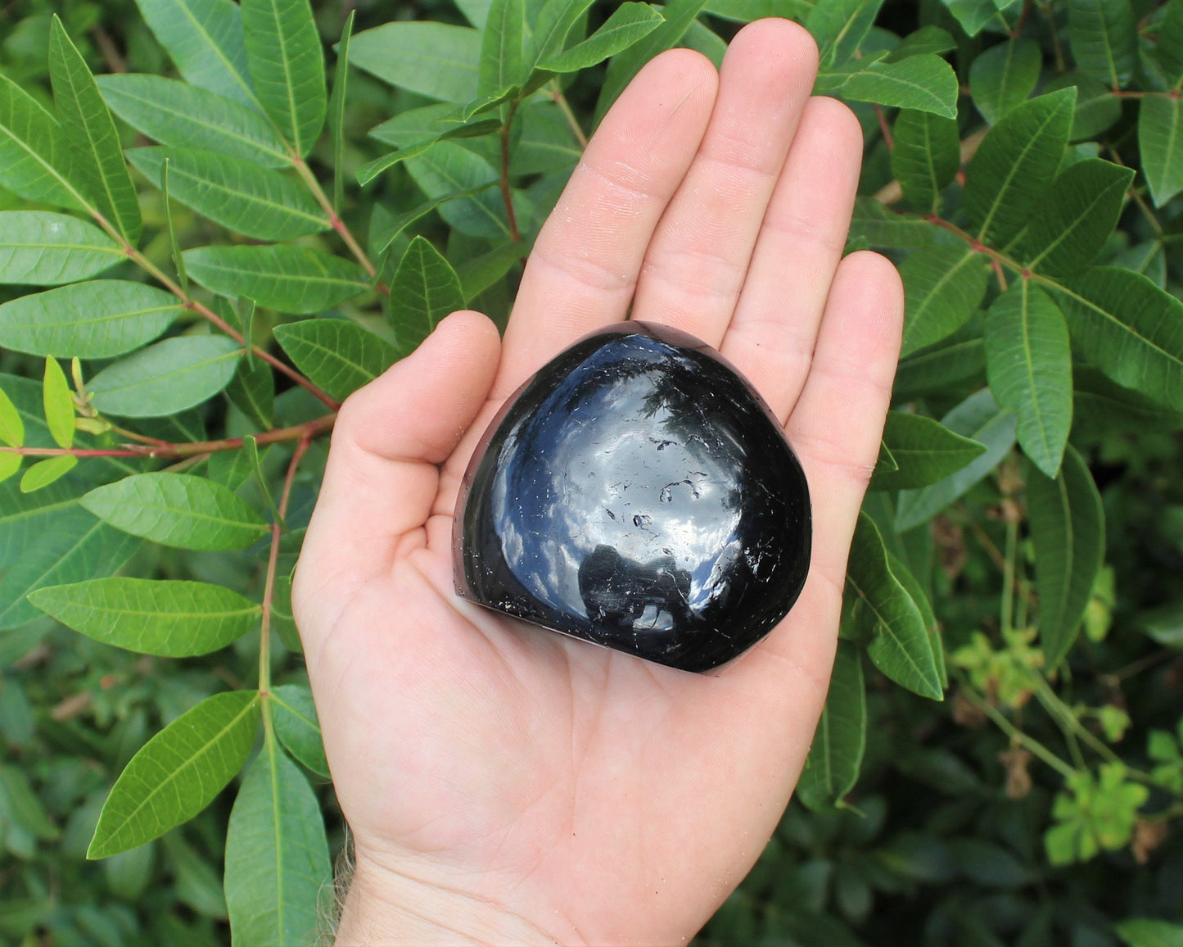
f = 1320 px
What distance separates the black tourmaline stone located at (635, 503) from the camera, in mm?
~244 mm
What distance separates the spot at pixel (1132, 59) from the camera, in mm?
~278 mm
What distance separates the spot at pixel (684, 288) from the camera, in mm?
~300 mm
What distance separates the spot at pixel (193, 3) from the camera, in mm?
~281 mm
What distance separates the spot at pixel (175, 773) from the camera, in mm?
~252 mm
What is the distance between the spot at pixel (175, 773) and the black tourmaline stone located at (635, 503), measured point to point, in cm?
~10.2 cm
